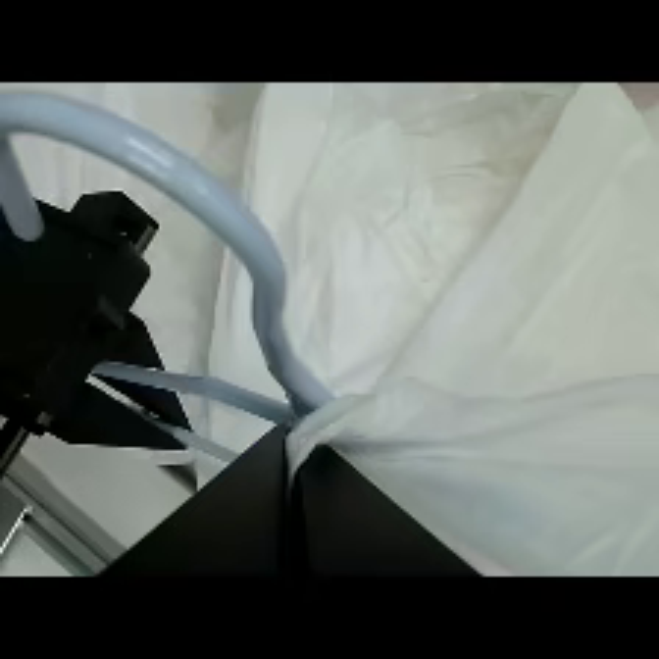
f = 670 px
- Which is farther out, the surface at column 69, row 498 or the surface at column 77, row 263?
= surface at column 69, row 498
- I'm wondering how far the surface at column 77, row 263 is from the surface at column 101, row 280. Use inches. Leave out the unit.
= 0.4
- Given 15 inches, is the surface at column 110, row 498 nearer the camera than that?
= no
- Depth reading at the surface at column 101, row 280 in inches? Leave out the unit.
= 8.1
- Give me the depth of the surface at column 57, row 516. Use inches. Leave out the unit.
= 19.9
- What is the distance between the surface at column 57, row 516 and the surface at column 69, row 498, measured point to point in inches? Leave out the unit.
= 0.7
